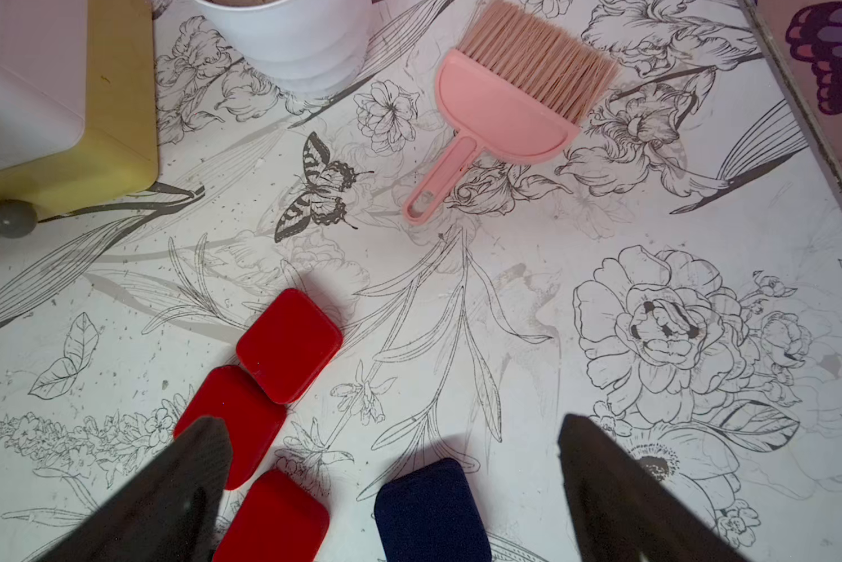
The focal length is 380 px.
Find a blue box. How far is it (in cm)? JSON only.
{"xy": [424, 513], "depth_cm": 22.3}
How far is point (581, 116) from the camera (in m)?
0.288
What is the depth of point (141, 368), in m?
0.289
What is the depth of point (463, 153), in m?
0.298
